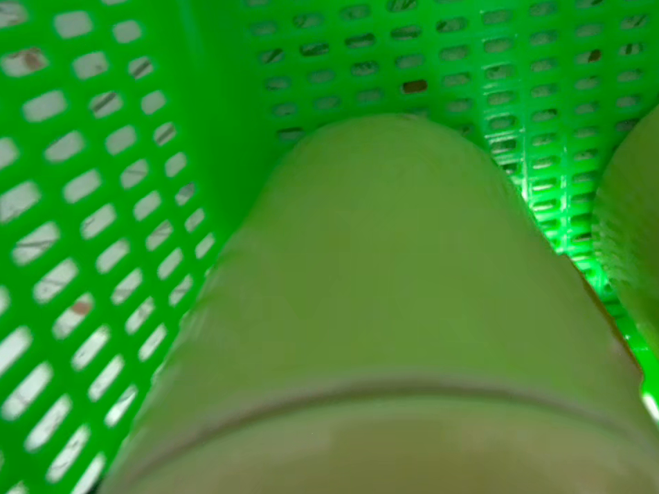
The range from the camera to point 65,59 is 9.1 centimetres.
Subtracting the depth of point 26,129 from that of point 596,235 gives 4.1 centimetres.
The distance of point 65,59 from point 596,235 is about 13.4 centimetres.
